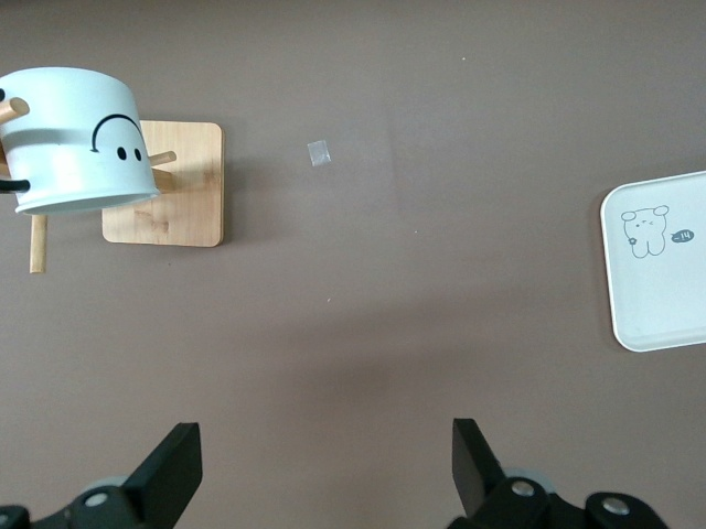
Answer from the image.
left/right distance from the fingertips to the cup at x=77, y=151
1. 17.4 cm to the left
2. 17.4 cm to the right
1
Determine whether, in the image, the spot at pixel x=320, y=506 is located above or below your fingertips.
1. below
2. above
1
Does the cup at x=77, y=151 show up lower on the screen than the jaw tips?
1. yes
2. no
2
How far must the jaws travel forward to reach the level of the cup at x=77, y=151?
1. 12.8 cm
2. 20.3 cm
1
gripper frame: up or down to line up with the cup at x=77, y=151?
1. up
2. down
1
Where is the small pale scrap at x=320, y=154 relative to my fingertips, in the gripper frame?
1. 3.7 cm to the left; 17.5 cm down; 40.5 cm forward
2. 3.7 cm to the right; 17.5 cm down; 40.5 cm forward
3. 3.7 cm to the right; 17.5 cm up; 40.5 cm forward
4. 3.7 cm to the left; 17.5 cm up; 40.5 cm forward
4
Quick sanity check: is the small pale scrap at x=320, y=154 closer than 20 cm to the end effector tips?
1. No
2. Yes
1
